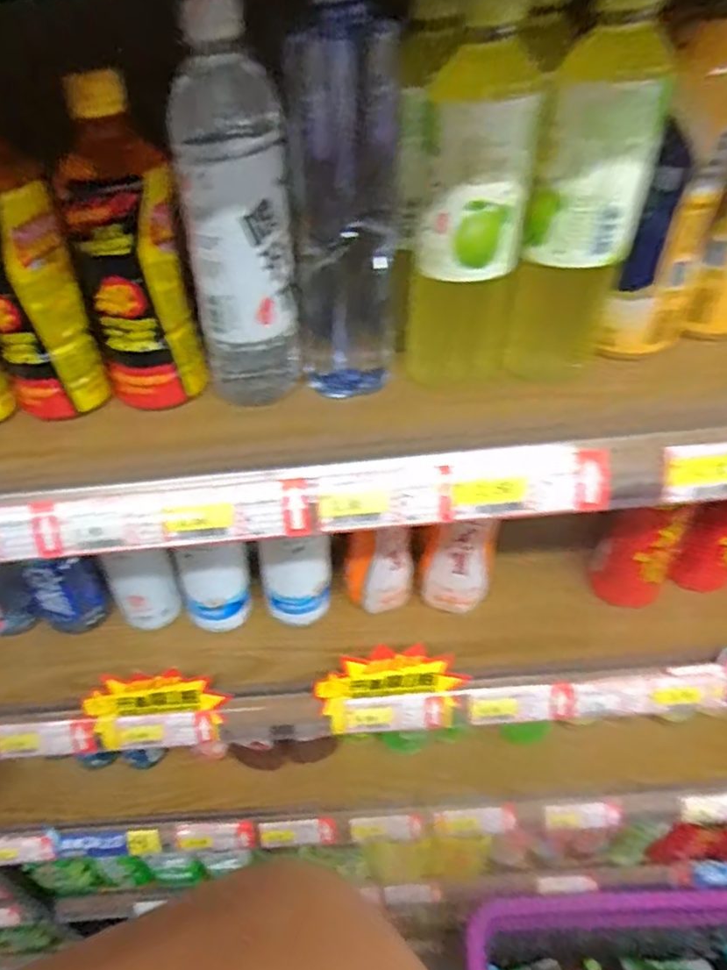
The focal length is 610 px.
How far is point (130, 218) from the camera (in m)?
0.37
